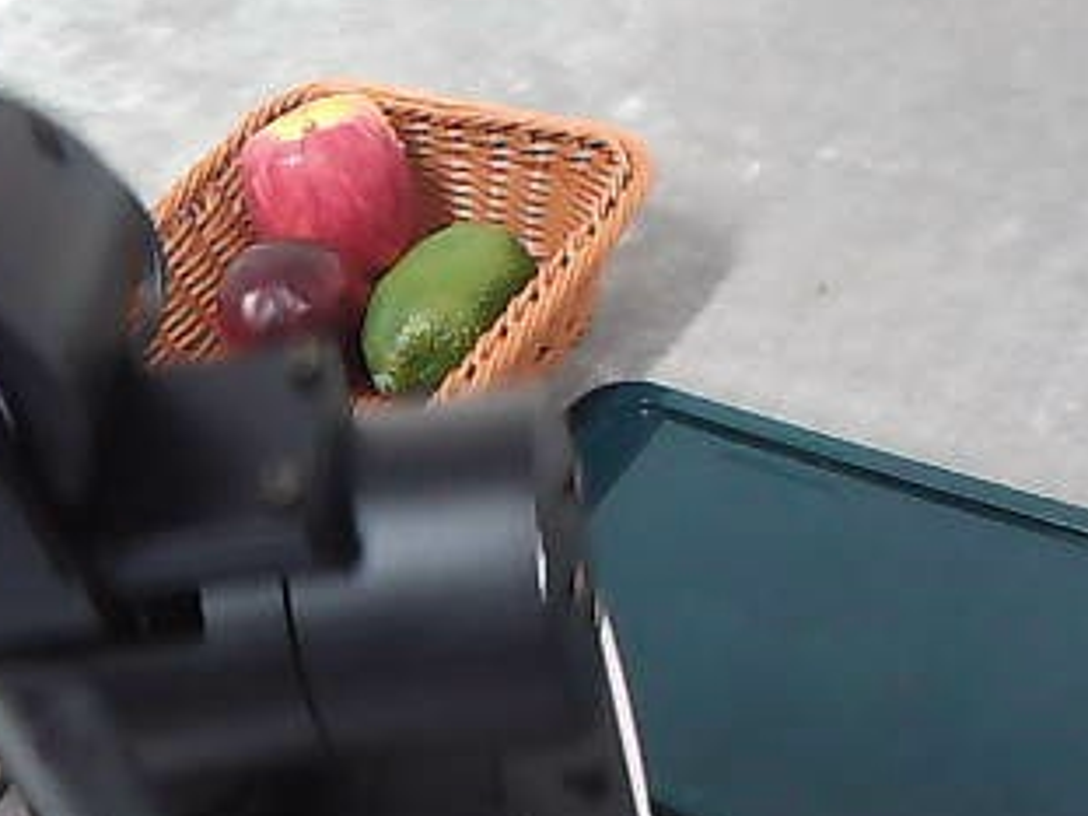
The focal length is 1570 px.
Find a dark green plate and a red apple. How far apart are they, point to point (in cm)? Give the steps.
Dark green plate: at (991, 712), depth ≈ 47.6 cm
Red apple: at (320, 169), depth ≈ 61.8 cm
Gap across the image ≈ 29.4 cm
Depth gap = 61.8 - 47.6 = 14.2 cm
Distance = √(gap across the image² + depth gap²) = √(29.4² + 14.2²) = 32.6 cm
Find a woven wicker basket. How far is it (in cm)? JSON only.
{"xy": [554, 180], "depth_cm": 62.1}
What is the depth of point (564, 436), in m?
0.240
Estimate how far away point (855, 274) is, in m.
0.619
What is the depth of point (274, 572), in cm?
22.5
